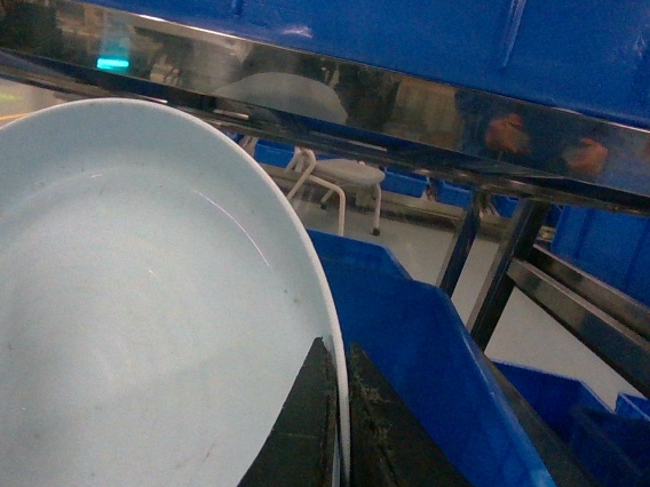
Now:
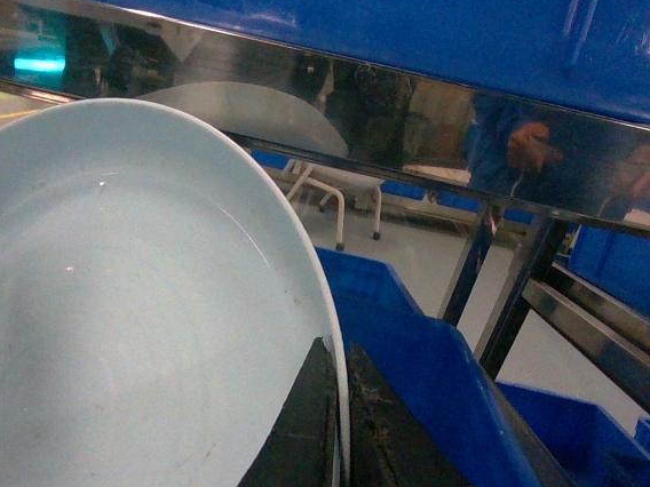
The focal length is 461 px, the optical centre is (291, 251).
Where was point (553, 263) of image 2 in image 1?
[534, 244]
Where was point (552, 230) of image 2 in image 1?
[532, 214]
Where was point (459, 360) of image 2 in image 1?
[445, 316]
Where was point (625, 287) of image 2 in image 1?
[599, 265]
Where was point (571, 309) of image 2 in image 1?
[553, 285]
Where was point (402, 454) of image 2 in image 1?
on the gripper
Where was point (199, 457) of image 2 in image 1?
moved
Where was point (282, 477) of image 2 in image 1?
on the gripper
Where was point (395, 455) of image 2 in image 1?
on the gripper
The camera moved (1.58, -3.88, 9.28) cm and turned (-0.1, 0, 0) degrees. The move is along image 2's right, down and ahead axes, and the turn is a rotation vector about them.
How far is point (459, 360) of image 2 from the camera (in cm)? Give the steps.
Same point in image 1: (445, 316)
Lens distortion: small
Corrected for the turn = (445, 316) rotated by (0.1, 0, 0) degrees = (445, 315)
Shift in y = 315 − 360 = -45 px
Pixels from centre = 315 − 251 = 64 px
Depth = (focal length × move down − pixels from centre × move ahead) ÷ shift = (461 × (-3.88) − 64 × 9.28) ÷ (-45) = (-1788.68 − 593.92) ÷ (-45) = -2382.6 ÷ (-45) = 52.9 cm
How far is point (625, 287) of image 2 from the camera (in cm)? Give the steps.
Same point in image 1: (599, 265)
Lens distortion: small
Corrected for the turn = (599, 265) rotated by (0.1, 0, 0) degrees = (599, 264)
Shift in x = 599 − 625 = -26 px
Pixels from centre = 599 − 291 = 308 px
Depth = (focal length × move right − pixels from centre × move ahead) ÷ shift = (461 × 1.58 − 308 × 9.28) ÷ (-26) = (728.38 − 2858.24) ÷ (-26) = -2129.86 ÷ (-26) = 81.9 cm
